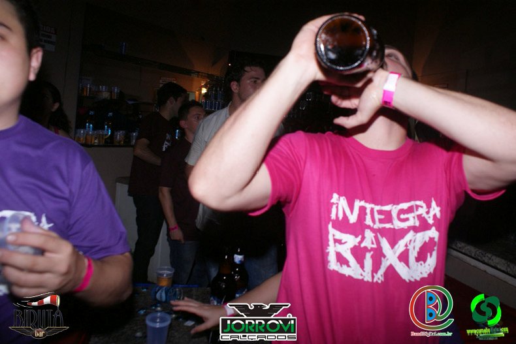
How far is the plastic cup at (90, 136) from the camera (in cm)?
293.0
